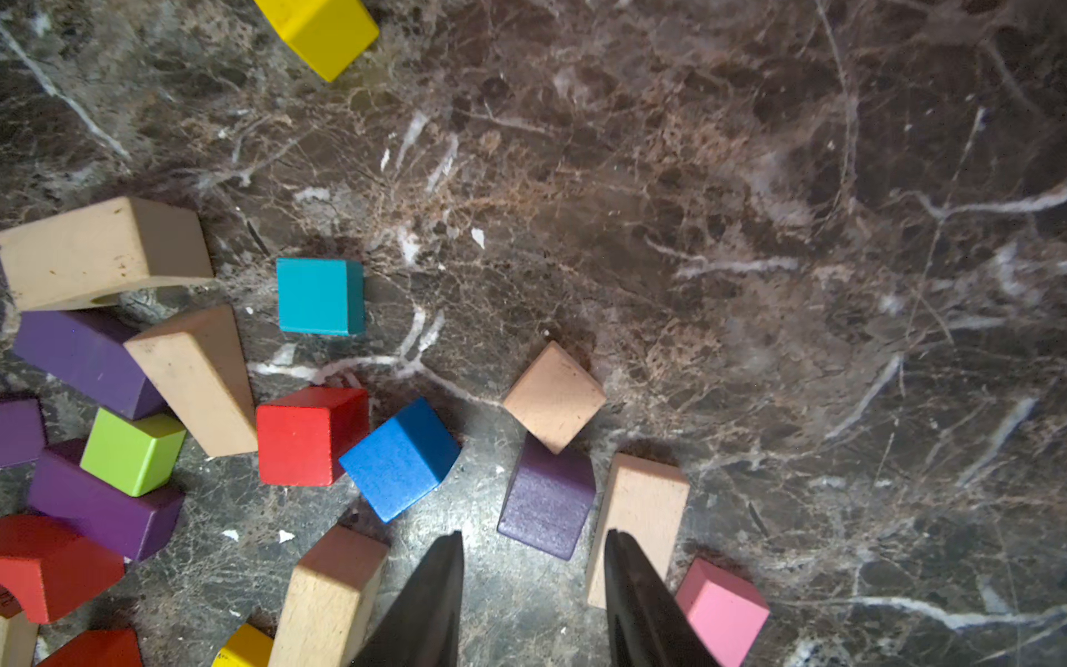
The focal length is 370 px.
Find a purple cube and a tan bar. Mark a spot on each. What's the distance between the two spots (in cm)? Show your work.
Purple cube: pixel (546, 499), depth ≈ 14.0 cm
Tan bar: pixel (638, 519), depth ≈ 15.3 cm
Gap in the image plane ≈ 4.0 cm
Depth gap = 15.3 - 14.0 = 1.3 cm
Distance = √(gap in the image plane² + depth gap²) = √(4.0² + 1.3²) = 4.2 cm
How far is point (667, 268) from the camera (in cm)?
15.5
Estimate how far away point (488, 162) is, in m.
0.155
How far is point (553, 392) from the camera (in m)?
0.145
